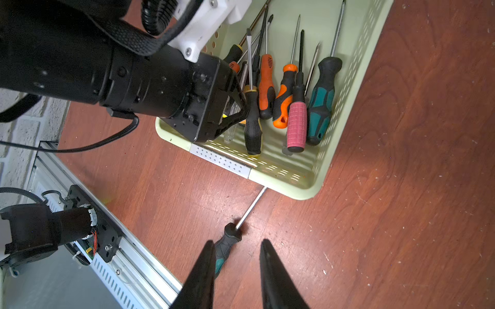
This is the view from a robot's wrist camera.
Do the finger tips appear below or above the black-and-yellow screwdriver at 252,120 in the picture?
In the picture, the finger tips are below the black-and-yellow screwdriver at 252,120.
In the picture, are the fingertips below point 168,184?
Yes.
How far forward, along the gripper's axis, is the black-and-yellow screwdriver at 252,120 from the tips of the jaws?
0.165 meters more.
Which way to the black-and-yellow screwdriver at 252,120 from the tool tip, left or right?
Pretty sure it's right.
